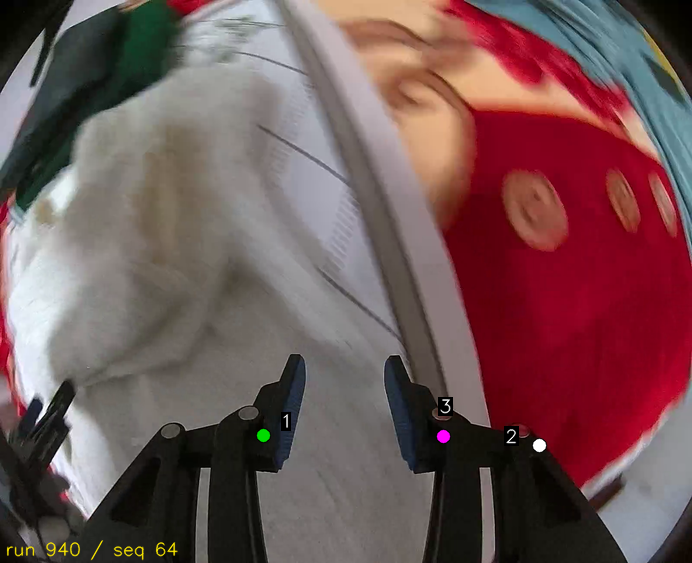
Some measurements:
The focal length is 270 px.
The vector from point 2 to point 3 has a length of 0.030 m.
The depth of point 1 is 0.063 m.
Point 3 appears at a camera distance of 0.062 m.
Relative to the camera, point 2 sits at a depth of 0.050 m.
